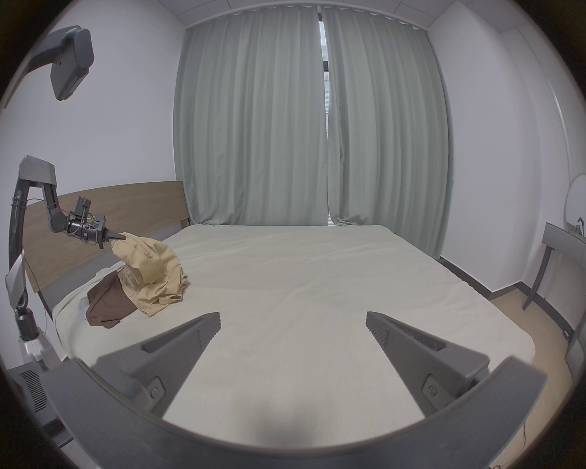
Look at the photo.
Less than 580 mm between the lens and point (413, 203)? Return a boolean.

False

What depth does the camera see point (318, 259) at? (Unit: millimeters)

787 mm, roughly.

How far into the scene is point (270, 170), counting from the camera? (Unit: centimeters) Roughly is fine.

Roughly 134 cm from the viewpoint.

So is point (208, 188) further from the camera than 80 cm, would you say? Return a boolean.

True

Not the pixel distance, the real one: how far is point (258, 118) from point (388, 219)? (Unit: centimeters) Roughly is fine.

Close to 154 cm.

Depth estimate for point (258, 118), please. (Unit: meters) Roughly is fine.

1.19 m, roughly.

